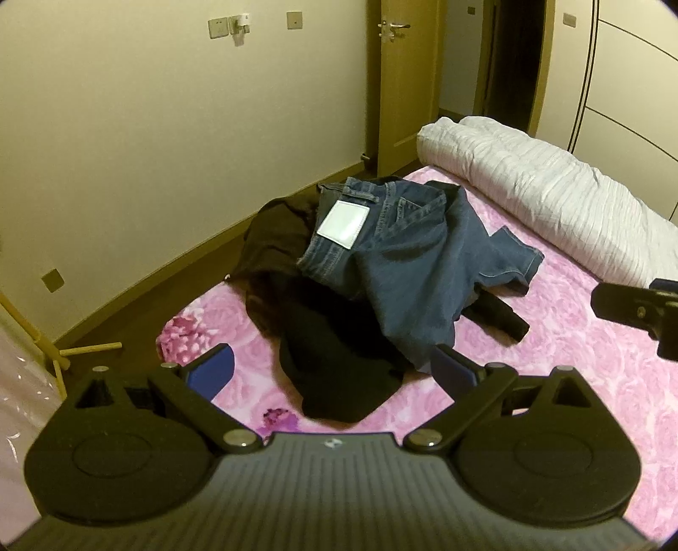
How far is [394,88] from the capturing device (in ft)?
5.811

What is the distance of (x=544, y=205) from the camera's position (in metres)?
0.717

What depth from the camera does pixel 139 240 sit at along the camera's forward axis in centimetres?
124.7

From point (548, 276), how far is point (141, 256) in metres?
1.593

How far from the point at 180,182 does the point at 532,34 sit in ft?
8.338

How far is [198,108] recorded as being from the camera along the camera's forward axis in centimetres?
113.8

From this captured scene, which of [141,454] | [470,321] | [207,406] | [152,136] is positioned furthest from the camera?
[152,136]

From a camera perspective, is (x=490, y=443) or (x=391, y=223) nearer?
(x=490, y=443)

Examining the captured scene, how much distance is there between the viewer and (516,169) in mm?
781

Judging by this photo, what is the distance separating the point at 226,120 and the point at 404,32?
4.065ft

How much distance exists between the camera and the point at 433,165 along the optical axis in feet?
3.299

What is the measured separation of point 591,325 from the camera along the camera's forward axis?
0.550m

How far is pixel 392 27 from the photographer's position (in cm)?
143.3

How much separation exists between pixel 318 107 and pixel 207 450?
1872 mm

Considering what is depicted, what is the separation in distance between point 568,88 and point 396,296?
2.144 meters

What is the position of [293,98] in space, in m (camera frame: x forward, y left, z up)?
(1.484, 0.242, 0.925)

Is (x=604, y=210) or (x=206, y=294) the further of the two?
(x=604, y=210)

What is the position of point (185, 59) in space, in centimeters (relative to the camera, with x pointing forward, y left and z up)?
(95.0, 62.0, 86.4)

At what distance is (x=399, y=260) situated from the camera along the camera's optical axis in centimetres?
42.7

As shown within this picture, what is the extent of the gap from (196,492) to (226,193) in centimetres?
163.5

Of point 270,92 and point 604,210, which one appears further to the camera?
point 270,92

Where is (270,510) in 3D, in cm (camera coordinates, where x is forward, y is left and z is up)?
(4.1, 1.1, -3.9)

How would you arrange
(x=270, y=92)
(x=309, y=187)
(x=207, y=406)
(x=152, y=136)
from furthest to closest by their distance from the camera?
(x=309, y=187), (x=270, y=92), (x=152, y=136), (x=207, y=406)
